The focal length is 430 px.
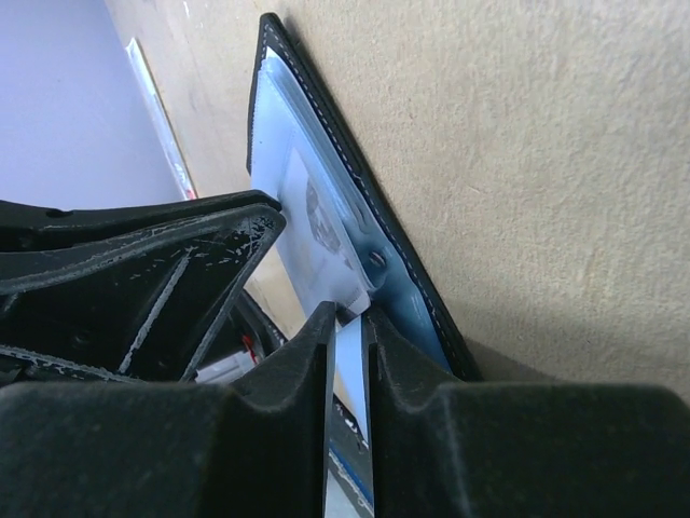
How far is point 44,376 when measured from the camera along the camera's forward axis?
5.45 inches

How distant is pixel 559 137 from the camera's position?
6.7 centimetres

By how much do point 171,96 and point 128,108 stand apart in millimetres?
311

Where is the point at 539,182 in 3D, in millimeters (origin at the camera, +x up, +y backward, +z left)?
(14, -73, -33)

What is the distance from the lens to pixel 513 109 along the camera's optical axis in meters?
0.072

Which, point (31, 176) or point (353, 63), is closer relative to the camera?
point (353, 63)

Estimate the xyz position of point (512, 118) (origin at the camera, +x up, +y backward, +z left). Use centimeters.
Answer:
(2.5, -7.3, -2.8)

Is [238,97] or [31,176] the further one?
[31,176]

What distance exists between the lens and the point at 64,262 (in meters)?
0.133

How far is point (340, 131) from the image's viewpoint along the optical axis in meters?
0.122

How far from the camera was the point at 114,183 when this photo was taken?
62.7cm

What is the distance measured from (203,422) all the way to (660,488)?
1.32 inches

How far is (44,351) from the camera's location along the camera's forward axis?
136mm

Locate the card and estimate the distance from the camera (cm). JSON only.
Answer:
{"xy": [314, 216], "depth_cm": 14.2}

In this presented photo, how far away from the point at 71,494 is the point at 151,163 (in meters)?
0.697

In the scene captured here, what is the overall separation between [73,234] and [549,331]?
157 millimetres

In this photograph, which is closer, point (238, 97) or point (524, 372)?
point (524, 372)

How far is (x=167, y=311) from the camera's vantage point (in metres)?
0.156
